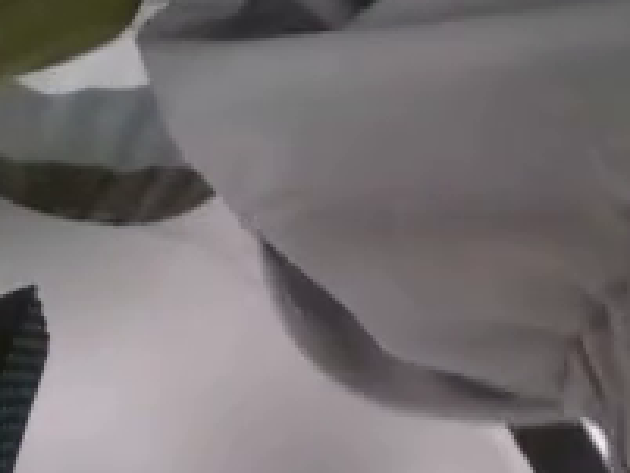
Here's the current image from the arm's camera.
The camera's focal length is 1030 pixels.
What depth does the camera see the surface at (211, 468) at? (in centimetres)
The camera is 78.9 cm from the surface at (211, 468).
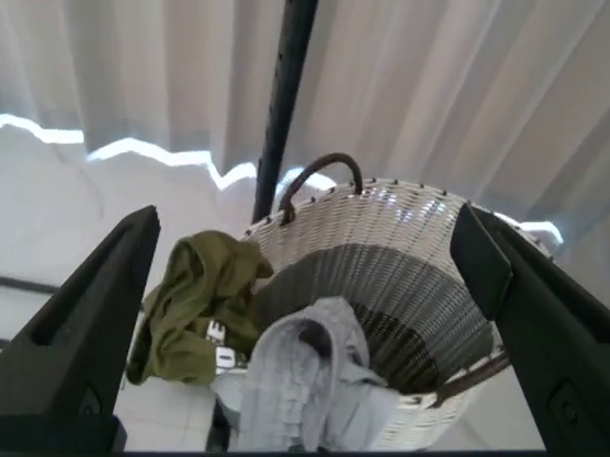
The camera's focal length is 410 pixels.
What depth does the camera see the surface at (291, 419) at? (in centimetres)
The camera is 36.0 cm from the surface at (291, 419).
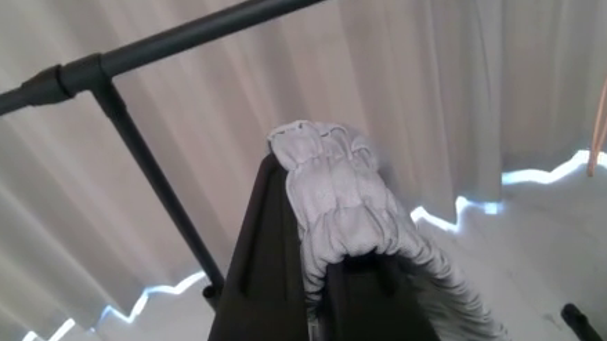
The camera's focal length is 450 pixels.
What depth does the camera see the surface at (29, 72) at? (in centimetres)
The camera is 104.8 cm from the surface at (29, 72).
